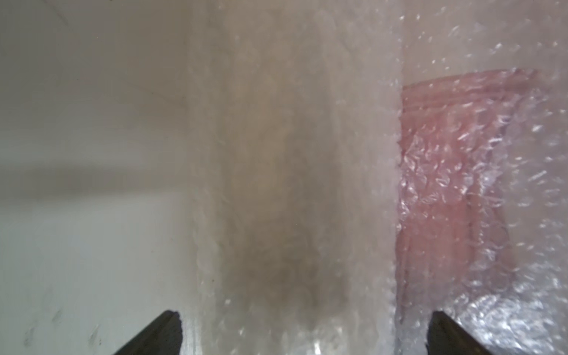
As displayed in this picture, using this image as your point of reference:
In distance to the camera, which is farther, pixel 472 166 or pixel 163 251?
pixel 163 251

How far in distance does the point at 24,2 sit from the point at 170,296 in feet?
0.48

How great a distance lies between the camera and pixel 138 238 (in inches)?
5.58

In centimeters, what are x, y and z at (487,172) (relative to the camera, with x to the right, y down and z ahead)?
(9.4, -0.2, 10.7)

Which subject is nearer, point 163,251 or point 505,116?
point 505,116

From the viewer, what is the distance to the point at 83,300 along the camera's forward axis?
13.6 centimetres

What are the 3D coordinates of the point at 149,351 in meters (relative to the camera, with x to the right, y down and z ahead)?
(-0.041, 0.050, 0.079)

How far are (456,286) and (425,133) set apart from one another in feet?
0.23

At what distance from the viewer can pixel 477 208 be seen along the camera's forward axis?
0.358 feet

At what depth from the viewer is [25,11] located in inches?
4.74

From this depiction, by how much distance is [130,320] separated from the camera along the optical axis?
0.14 m

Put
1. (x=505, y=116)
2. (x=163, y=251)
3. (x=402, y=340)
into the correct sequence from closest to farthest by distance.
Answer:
(x=505, y=116), (x=402, y=340), (x=163, y=251)

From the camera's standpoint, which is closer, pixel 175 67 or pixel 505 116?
pixel 505 116

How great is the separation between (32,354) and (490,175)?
234mm

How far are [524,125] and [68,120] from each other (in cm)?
21.3

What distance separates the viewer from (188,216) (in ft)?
0.49

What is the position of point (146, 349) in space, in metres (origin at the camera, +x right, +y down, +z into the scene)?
(-0.041, 0.049, 0.078)

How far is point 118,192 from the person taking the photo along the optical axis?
13.7 cm

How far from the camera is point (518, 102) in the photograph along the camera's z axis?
0.340 ft

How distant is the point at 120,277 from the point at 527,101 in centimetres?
21.6

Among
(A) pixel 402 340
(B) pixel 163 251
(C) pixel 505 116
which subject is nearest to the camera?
(C) pixel 505 116

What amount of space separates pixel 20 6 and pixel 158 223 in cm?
10.7

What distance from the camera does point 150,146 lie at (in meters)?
0.14
